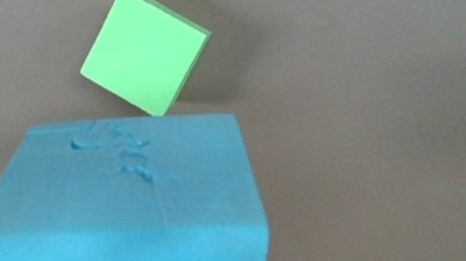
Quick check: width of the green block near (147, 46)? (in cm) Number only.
6.1
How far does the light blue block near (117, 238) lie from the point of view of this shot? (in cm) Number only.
10.4
